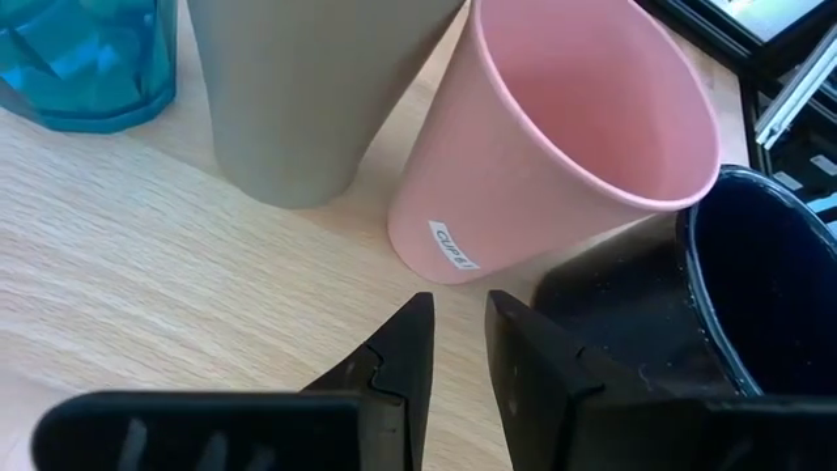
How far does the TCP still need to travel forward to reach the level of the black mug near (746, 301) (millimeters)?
Looks like 66mm.
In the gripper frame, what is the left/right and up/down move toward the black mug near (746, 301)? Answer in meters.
Shift 0.130m to the right and 0.032m down.
